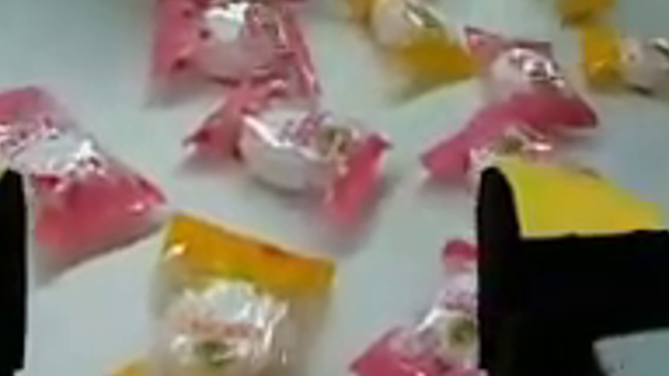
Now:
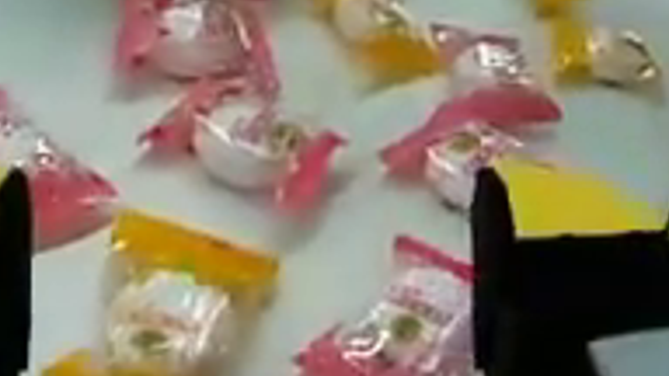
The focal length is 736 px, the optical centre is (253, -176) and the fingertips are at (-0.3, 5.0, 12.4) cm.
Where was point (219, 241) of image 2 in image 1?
[271, 246]
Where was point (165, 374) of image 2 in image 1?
out of view
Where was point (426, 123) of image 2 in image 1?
[466, 127]
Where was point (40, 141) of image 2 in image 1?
[87, 144]
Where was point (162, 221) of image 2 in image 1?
[213, 226]
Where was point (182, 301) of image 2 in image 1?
[242, 309]
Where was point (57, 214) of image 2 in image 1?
[104, 219]
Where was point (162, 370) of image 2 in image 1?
out of view
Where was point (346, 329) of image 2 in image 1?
[403, 334]
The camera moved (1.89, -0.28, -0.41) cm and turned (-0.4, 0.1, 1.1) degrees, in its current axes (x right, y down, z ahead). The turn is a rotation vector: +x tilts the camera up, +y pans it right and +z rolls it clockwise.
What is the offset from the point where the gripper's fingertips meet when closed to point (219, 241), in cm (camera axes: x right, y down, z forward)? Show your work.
Match in image 1: (271, 246)
Lens distortion: too large to triangulate
Estimated depth: about 20.1 cm
Right of the camera: about -1.1 cm
Down from the camera: about 12.9 cm
From the fingertips = (right, down, depth) - fingertips = (-1.1, 12.9, 20.1) - (-0.3, 5.0, 12.4) = (-0.8, 7.9, 7.7) cm
Is that point where the fingertips would close? no
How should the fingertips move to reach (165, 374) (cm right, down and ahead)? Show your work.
Match in image 1: out of view, so can't triangulate
Estimated depth: about 14.9 cm
Right of the camera: about -2.3 cm
Down from the camera: about 14.1 cm
From the fingertips = (right, down, depth) - fingertips = (-2.3, 14.1, 14.9) - (-0.3, 5.0, 12.4) = (-2.0, 9.1, 2.5) cm
Is that point where the fingertips would close? no
